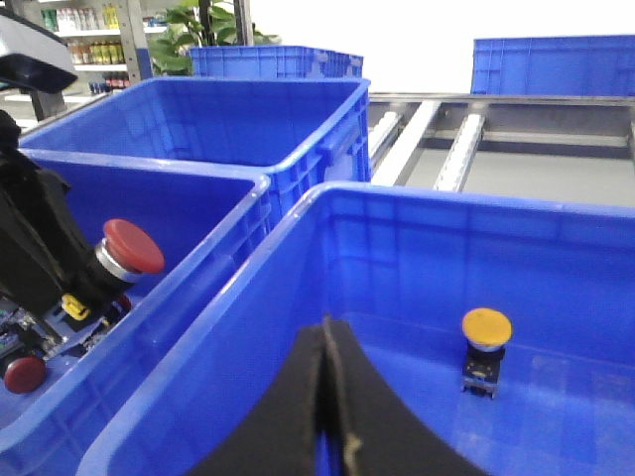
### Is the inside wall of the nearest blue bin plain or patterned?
Plain blue

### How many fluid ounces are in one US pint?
There are 16 US fluid ounces in one US pint.

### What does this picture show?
It shows blue bins, one holding a small dark object with an orange-yellow top, with a black gripper reaching in from the left.

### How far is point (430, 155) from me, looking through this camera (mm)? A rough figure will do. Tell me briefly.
The depth at point (430, 155) is 1010 mm.

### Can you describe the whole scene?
Several blue bins fill most of the view, and the nearest one is almost empty apart from a small dark item with an orange-yellow top. A black mechanical arm or gripper is on the left over another bin that holds a few items. Behind them are metal rails, some green leaves and shelves lined with small containers.

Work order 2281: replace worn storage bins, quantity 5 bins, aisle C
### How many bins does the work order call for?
5 bins

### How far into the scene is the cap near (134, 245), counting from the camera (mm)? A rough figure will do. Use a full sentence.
From the viewpoint of this photo, the cap near (134, 245) is 252 mm away.

